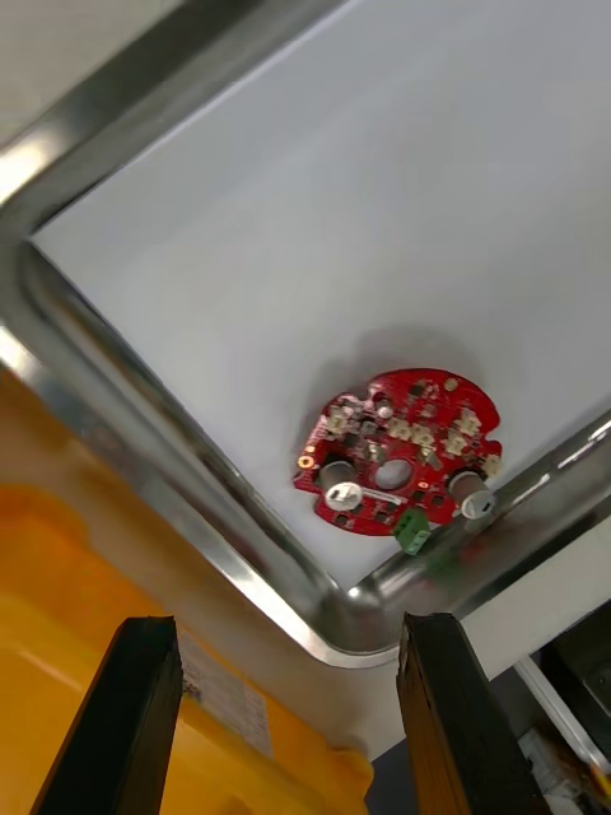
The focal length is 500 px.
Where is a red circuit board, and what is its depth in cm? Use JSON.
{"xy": [438, 425], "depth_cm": 21.6}
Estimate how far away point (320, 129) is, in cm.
17.8
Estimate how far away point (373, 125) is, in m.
0.18
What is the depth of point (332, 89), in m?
0.17
